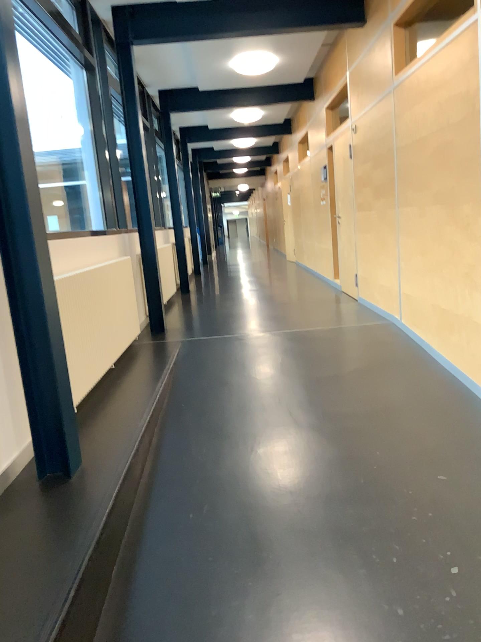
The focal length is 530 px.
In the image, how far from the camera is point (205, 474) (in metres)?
2.73

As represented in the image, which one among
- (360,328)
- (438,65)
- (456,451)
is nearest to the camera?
(456,451)

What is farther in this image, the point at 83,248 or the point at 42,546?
the point at 83,248

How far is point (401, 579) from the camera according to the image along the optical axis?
1929 mm

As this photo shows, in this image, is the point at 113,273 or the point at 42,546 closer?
the point at 42,546

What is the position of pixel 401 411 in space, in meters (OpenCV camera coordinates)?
(0.98, 0.59, 3.23)

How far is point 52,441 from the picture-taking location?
2.43 metres

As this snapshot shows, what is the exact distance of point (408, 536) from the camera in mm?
2141

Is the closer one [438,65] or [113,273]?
[438,65]

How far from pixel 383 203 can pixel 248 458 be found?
3.10 meters

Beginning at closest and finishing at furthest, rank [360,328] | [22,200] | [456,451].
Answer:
[22,200] < [456,451] < [360,328]

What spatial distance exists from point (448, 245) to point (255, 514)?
2.27m

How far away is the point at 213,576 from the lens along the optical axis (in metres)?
2.01

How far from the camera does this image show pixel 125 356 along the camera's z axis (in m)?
4.40

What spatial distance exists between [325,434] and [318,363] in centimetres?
112

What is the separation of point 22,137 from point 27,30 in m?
1.83

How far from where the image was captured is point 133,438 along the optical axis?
2.82m

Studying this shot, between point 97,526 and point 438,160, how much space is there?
310 cm

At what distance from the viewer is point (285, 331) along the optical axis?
194 inches

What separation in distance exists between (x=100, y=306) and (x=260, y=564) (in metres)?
2.26

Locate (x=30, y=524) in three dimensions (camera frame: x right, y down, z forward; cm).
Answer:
(-79, 80, 201)

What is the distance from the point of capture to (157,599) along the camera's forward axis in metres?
1.93

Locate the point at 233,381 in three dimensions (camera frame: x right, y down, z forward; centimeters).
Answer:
(-5, 49, 390)
